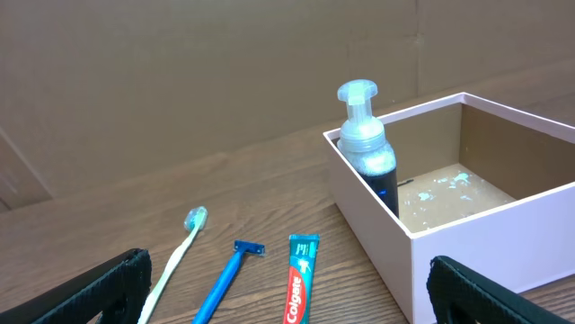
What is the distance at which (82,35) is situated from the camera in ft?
1.558

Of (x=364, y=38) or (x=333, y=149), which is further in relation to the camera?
(x=364, y=38)

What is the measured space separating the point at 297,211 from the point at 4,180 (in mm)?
596

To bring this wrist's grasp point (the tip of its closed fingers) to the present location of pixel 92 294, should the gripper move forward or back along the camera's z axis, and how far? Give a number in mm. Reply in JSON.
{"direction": "back", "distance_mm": 27}

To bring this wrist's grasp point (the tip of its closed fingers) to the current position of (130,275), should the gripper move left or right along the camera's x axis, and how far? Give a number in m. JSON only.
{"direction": "left", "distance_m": 0.045}

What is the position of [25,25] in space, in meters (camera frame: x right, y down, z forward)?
(-0.416, -0.217, 0.457)

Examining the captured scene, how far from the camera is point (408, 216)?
13.42 inches

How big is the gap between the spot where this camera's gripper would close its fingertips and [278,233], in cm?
27.8

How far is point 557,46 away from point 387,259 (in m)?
0.734

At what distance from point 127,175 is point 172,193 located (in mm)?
156

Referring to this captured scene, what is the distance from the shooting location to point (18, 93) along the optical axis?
19.71 inches

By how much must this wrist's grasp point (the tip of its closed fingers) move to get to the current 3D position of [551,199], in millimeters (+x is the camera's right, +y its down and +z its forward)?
(177, -9, 99)

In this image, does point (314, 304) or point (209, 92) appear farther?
point (209, 92)

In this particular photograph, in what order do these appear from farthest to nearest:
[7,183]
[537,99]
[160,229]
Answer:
[7,183] > [537,99] > [160,229]

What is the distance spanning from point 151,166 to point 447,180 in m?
0.541

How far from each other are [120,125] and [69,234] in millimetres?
208

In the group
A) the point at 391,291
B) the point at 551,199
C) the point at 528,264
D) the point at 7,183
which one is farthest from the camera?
the point at 7,183

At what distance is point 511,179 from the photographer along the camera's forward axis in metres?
0.327

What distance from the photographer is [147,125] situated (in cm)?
56.2

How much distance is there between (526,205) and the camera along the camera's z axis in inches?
7.57

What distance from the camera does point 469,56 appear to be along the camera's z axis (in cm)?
61.7

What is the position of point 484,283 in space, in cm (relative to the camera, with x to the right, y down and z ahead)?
(4.9, 3.0, 7.2)

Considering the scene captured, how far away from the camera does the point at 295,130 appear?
24.52 inches

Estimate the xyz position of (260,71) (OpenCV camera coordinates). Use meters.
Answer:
(-0.053, -0.174, 0.554)

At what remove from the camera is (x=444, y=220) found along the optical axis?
1.065ft

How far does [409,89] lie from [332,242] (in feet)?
1.442
